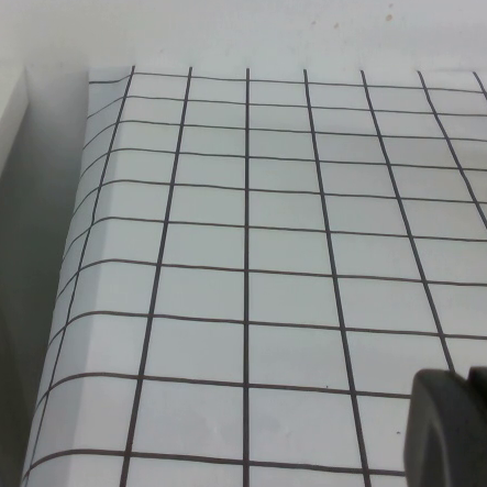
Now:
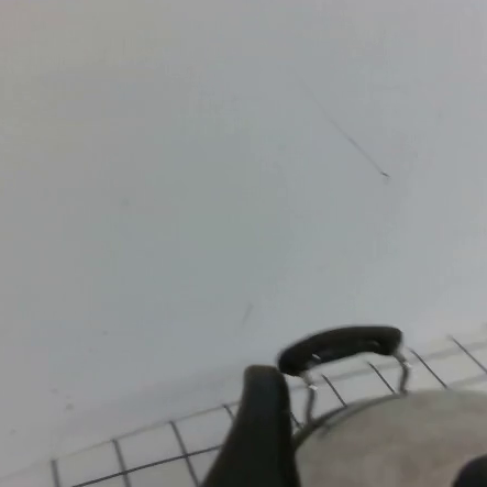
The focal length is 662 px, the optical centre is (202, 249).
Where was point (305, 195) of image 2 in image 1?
out of view
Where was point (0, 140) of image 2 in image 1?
out of view
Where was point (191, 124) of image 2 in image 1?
out of view
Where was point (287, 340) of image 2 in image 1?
out of view
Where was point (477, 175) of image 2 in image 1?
out of view
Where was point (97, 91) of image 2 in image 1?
out of view
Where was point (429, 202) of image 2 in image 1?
out of view
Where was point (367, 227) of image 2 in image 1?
out of view
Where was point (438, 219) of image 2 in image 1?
out of view
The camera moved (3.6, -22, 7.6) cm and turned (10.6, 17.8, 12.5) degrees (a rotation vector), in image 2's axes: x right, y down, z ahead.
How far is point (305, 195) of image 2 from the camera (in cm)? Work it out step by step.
In image 1: out of view, so can't triangulate
Depth by eye ≈ 51.5 cm
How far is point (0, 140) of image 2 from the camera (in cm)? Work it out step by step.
In image 1: out of view, so can't triangulate
Depth by eye ≈ 42.3 cm
